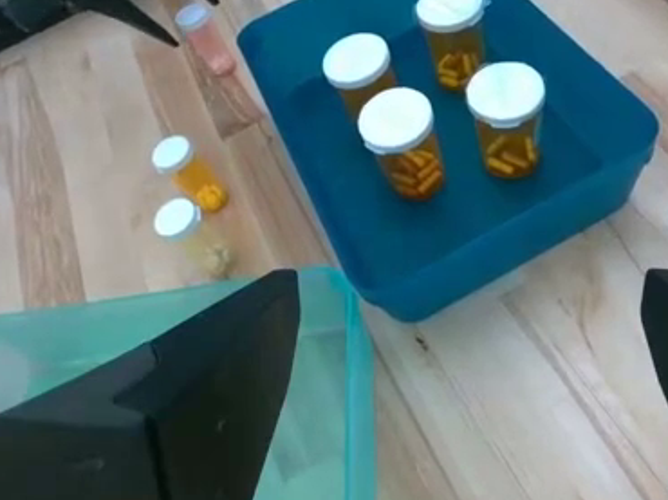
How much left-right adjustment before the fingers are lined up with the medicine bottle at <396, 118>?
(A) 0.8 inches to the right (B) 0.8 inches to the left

(B) 0.8 inches to the left

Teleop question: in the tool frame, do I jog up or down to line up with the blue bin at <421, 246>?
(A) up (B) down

(B) down

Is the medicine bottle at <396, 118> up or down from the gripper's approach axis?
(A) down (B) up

(A) down

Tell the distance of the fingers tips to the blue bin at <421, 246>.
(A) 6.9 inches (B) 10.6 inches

(B) 10.6 inches

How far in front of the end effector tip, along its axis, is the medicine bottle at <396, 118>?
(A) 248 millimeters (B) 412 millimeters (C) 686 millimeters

(A) 248 millimeters

